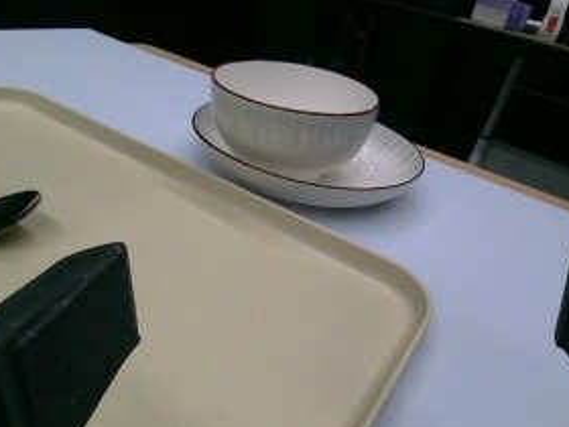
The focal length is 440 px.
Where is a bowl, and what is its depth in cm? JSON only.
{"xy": [295, 112], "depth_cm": 25.3}
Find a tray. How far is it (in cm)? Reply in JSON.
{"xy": [283, 318], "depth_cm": 20.6}
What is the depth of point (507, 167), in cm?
164.8
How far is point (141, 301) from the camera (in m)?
0.20
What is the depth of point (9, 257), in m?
0.21
